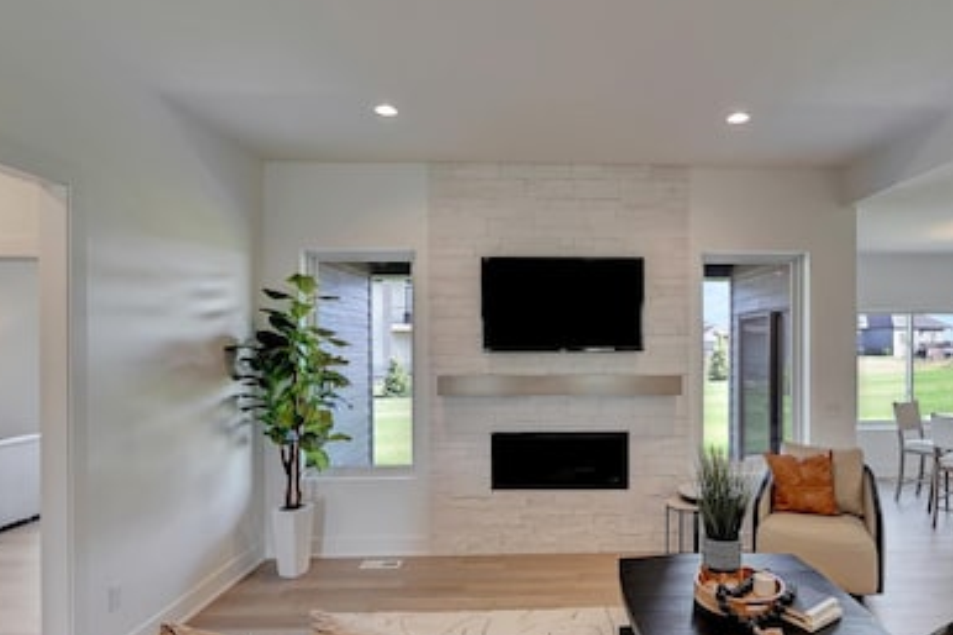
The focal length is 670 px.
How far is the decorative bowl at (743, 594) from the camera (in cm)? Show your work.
Opposite edges: (693, 592), (794, 592)
True size ~ 41.0 cm
Size in pixels = 794 - 693 = 101 px
Depth = focal length * true size / size in pixels = 670 * 41.0 / 101 = 272.0 cm
